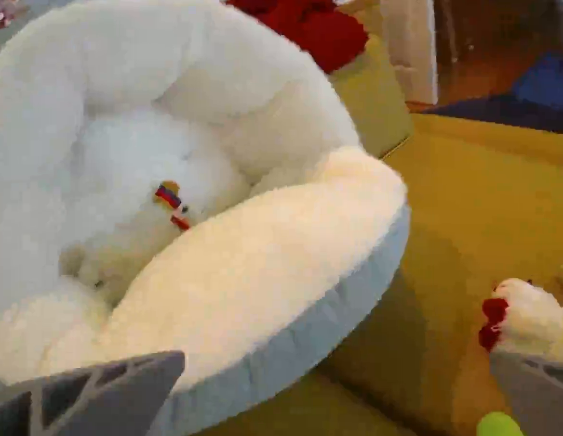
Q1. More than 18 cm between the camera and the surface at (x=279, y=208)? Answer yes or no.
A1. yes

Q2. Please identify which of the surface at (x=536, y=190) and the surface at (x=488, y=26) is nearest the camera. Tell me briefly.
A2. the surface at (x=536, y=190)

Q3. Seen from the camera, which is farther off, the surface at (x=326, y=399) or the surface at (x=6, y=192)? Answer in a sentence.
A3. The surface at (x=326, y=399), it's more distant.

